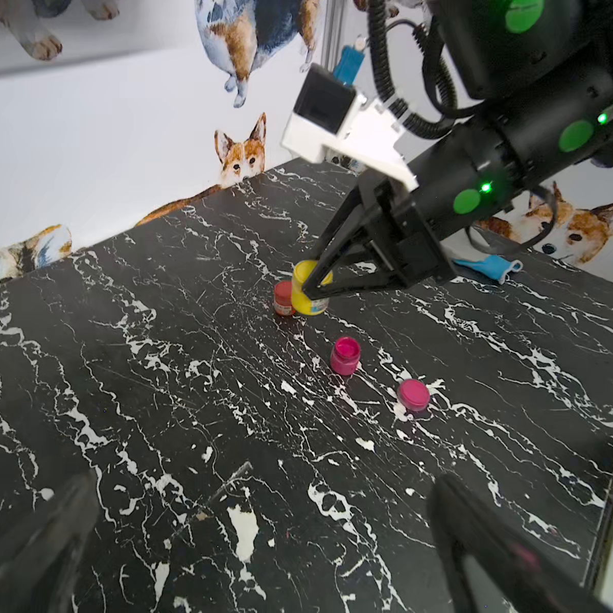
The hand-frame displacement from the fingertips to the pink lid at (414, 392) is 169 mm to the right, 177 mm down and 240 mm forward.
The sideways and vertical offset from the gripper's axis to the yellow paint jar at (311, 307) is 38 mm to the right and 47 mm down.
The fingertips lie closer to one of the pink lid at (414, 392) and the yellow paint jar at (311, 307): the yellow paint jar.
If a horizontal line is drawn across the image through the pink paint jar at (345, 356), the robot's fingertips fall below it.
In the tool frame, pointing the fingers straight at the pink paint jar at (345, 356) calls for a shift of 93 mm to the right and 148 mm down.
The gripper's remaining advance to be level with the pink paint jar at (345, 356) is 265 mm.
